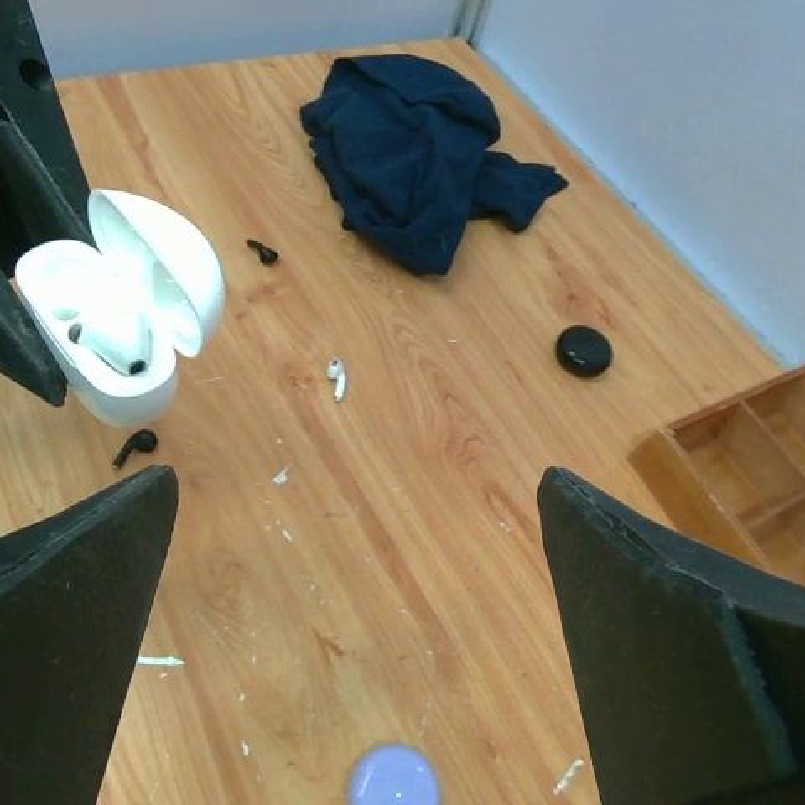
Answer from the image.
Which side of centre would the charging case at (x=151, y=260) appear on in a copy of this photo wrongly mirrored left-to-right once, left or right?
right

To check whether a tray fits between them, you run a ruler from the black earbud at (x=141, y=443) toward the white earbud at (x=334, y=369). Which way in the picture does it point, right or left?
right

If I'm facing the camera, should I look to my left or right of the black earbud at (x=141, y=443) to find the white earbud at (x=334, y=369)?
left

